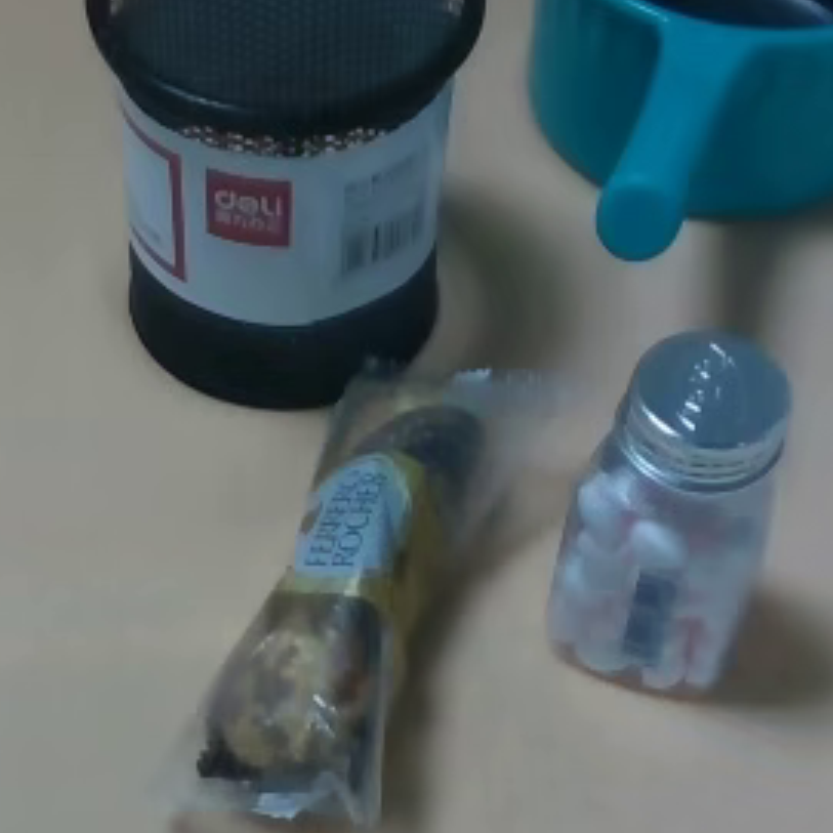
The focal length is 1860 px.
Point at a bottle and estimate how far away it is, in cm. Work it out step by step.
Location: (671, 502)
Endpoints: (583, 483), (767, 533)
Size in pixels = √((767 - 583)² + (533 - 483)²) = 191 px
Physical size ≈ 3.8 cm
Depth = focal length × physical size / size in pixels = 1860 × 3.8 / 191 = 37.0 cm
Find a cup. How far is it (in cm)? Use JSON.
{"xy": [726, 72], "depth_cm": 43.3}
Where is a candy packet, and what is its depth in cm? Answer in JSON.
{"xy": [419, 462], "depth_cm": 41.9}
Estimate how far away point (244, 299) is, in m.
0.446
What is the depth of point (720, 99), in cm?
42.9
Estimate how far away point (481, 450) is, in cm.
43.6
